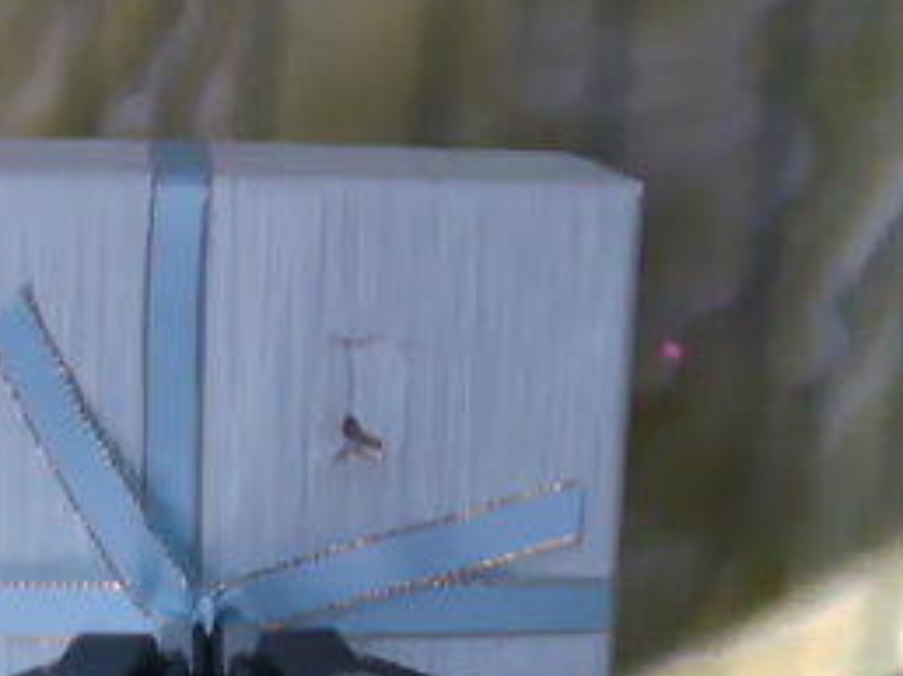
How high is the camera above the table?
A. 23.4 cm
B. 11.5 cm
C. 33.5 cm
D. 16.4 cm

C

